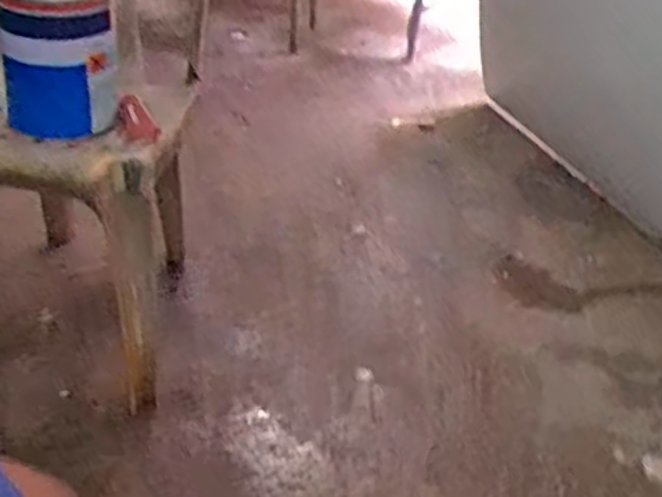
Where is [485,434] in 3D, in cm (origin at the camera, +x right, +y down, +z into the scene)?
(23.8, 28.6, 133.4)

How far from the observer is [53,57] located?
3.990 feet

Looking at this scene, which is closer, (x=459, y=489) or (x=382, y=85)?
(x=459, y=489)

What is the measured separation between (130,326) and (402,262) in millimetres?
550

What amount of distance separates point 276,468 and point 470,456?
293 millimetres

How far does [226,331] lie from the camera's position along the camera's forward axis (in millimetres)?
1398

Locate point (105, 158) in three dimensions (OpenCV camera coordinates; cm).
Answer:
(-29.7, -11.9, 113.0)

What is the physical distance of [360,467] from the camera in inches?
49.41

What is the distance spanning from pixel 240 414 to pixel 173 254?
39.1cm

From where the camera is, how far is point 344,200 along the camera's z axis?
5.914 feet

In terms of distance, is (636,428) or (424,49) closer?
(636,428)

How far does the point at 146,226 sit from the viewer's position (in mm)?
1288

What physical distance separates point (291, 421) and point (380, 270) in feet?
1.39

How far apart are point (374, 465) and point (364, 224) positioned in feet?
1.95

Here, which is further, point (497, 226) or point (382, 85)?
point (382, 85)

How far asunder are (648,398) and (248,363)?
653 mm

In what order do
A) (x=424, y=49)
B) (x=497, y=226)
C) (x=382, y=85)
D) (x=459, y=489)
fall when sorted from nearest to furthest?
(x=459, y=489) < (x=497, y=226) < (x=382, y=85) < (x=424, y=49)

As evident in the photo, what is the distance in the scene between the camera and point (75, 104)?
3.980ft

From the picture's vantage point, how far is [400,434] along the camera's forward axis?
1.31 m

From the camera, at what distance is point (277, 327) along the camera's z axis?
4.737ft

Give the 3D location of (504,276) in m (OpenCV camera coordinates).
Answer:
(0.331, 0.053, 1.647)

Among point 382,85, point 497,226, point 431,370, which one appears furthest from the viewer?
point 382,85

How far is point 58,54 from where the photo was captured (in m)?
1.21
